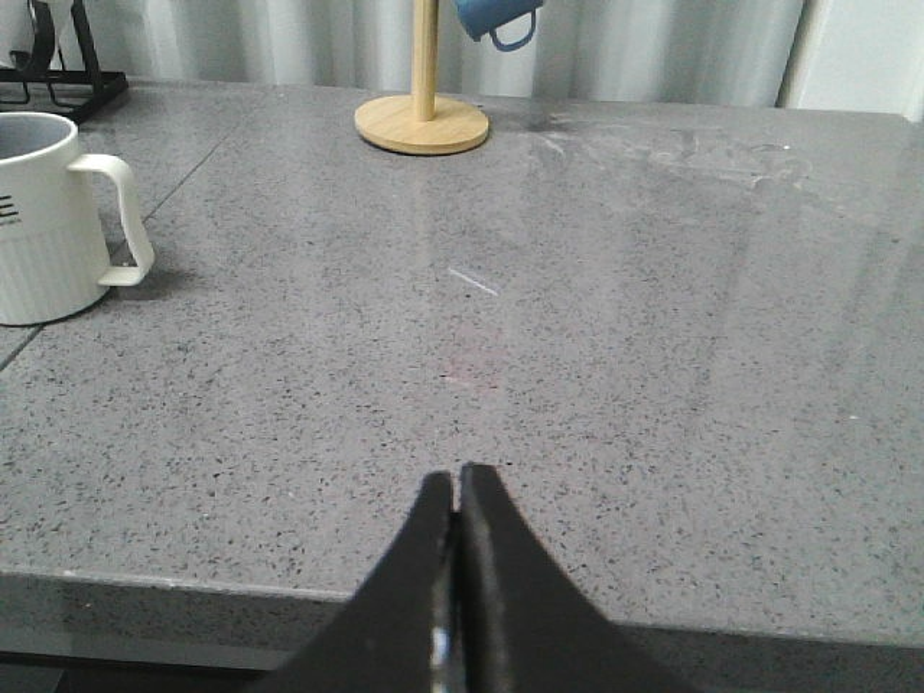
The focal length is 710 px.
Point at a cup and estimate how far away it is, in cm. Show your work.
Location: (44, 217)
Opposite edges: (77, 130), (77, 314)
Apparent span = 314 − 130 = 184 px
True span ≈ 10.2 cm
Distance = focal length × true span ÷ apparent span = 710 × 10.2 ÷ 184 = 39.4 cm
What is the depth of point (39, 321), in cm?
39.9
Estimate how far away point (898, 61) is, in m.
0.745
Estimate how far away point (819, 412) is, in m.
0.362
